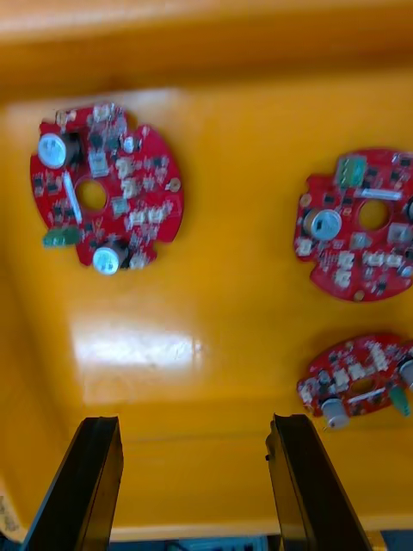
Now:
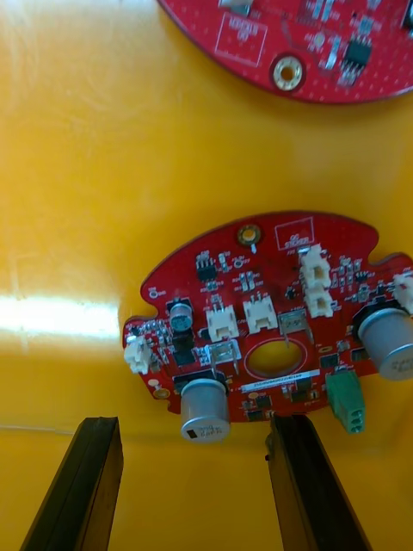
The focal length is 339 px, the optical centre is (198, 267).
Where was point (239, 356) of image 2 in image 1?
[347, 387]
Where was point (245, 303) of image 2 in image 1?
[349, 367]
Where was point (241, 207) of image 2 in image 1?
[341, 327]
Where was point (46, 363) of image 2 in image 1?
[254, 401]
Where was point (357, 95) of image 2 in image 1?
[385, 296]
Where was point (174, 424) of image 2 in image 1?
[314, 422]
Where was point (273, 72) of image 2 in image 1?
[355, 296]
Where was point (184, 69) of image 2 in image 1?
[316, 286]
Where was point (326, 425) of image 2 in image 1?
[392, 414]
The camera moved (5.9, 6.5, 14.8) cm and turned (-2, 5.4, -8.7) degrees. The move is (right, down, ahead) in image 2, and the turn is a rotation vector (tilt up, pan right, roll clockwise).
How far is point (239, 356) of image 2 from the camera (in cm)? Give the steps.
Same point in image 1: (347, 387)
Lens distortion: small
Without the rotation = (347, 387) rotated by (2, -5.4, 8.7) degrees = (291, 388)
Parallax in x = 291 - 239 = 52 px
Pixels from centre = 291 - 198 = 93 px
Depth = (focal length * move right - pixels from centre * move ahead) / parallax = (339 * 5.9 - 93 * 14.8) / 52 = (2000.1 - 1376.4) / 52 = 623.7 / 52 = 12.0 cm
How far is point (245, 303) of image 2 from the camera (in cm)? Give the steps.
Same point in image 1: (349, 367)
Lens distortion: small
Without the rotation = (349, 367) rotated by (2, -5.4, 8.7) degrees = (296, 369)
Parallax in y = 369 - 303 = 66 px
Pixels from centre = 369 - 267 = 102 px
Depth = (focal length * move down - pixels from centre * move ahead) / parallax = (339 * 6.5 - 102 * 14.8) / 66 = (2203.5 - 1509.6) / 66 = 693.9 / 66 = 10.5 cm
